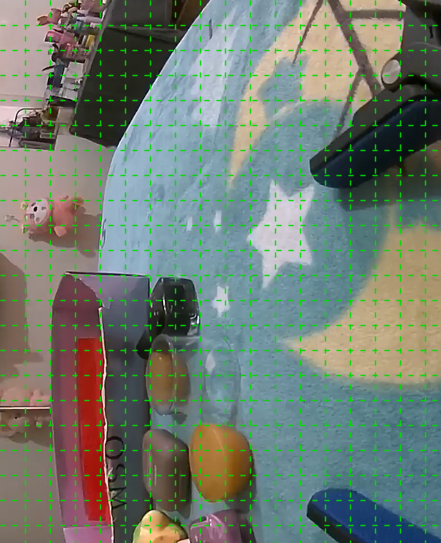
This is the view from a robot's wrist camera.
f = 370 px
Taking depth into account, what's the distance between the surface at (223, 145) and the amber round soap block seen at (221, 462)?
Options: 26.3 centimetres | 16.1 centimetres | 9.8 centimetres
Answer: 16.1 centimetres
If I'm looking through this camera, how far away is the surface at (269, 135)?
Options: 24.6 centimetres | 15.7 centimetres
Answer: 15.7 centimetres
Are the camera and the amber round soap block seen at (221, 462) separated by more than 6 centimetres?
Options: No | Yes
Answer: Yes
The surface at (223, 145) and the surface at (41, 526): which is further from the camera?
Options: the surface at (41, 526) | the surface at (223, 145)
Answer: the surface at (41, 526)
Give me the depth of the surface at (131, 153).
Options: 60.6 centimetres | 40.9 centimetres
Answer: 40.9 centimetres
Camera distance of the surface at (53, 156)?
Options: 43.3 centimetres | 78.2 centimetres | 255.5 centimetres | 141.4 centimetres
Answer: 141.4 centimetres
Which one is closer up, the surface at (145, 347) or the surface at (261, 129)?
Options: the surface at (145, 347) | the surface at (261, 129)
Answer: the surface at (261, 129)
